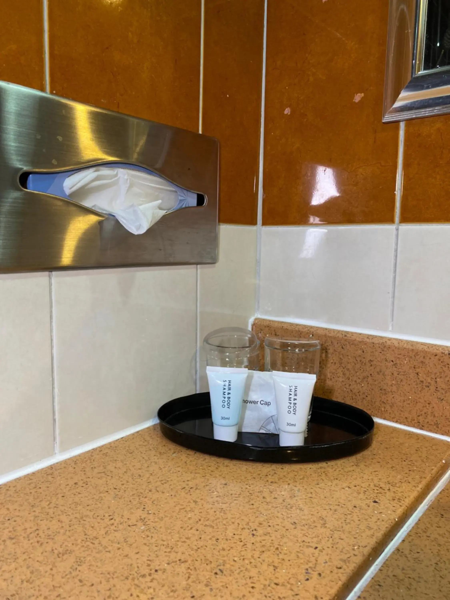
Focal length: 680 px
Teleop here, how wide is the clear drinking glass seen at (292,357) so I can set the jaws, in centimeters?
about 7.2cm
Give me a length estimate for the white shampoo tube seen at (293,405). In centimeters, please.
about 8.1cm
